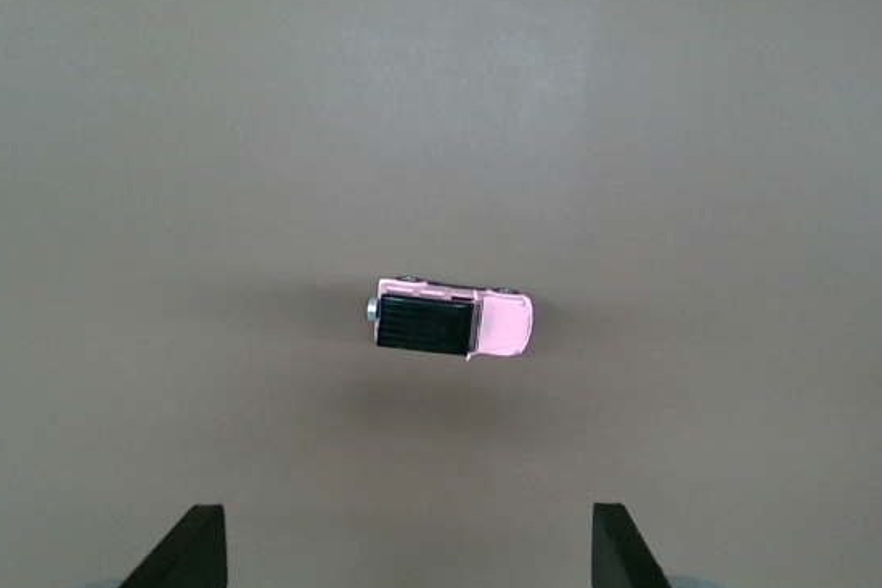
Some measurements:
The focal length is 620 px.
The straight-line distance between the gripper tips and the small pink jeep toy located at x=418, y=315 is 310 millimetres.
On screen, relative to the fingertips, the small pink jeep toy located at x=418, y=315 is higher.
